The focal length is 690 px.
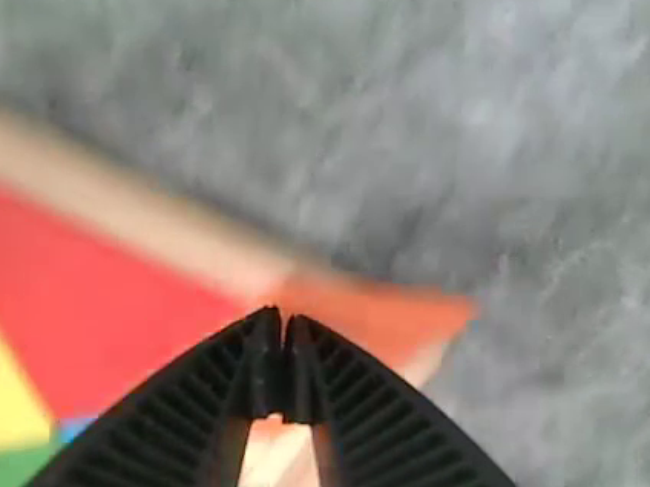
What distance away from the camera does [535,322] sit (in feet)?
0.48

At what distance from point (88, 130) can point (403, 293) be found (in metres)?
0.07

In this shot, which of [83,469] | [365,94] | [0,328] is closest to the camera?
[83,469]

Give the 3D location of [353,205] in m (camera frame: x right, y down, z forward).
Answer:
(0.006, -0.007, 0.134)

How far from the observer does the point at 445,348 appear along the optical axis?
0.488 feet

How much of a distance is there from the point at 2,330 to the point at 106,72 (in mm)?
60

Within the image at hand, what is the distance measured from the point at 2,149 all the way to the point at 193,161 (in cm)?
3.5

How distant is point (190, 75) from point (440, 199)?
2.06 inches

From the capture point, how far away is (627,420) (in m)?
0.16

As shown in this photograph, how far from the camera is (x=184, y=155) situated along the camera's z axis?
131 millimetres

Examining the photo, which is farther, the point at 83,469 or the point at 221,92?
the point at 221,92

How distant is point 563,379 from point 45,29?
0.13m

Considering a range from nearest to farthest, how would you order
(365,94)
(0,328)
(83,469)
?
(83,469) < (365,94) < (0,328)

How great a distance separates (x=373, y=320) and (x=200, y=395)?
0.05 meters

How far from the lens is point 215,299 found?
141 millimetres

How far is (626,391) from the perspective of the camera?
0.506 feet

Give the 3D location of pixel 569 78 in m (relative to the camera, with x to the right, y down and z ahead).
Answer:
(0.044, -0.030, 0.123)

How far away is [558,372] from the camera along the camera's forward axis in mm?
152

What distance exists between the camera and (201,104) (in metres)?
0.13

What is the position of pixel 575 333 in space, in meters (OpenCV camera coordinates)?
(0.053, 0.019, 0.147)

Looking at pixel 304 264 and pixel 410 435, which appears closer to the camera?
pixel 410 435

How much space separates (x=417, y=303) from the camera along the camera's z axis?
0.14 metres

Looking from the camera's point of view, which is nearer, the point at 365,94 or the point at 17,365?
the point at 365,94
